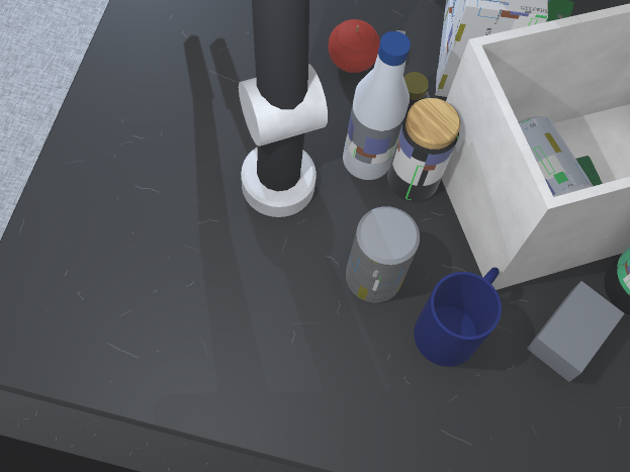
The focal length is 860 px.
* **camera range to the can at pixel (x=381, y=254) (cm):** 86.9
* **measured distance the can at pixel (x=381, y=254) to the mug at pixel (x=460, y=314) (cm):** 16.1
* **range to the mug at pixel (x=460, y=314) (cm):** 97.4
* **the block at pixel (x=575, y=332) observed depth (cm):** 93.5
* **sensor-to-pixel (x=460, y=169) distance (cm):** 98.0
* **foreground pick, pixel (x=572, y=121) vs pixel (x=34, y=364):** pixel (x=34, y=364)
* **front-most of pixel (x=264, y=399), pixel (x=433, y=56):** pixel (x=264, y=399)
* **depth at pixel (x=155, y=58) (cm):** 109.4
